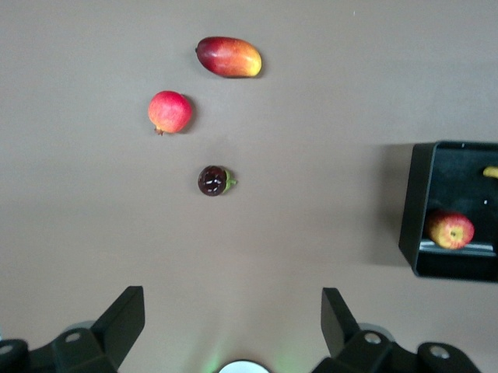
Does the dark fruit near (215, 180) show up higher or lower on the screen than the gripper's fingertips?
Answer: The dark fruit near (215, 180) is higher in the frame.
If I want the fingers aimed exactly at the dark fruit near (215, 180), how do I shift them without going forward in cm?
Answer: Adjust 6.1 cm to the left and 4.3 cm up.
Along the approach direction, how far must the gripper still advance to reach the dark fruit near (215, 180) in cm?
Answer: 43.0 cm from the fingertips.
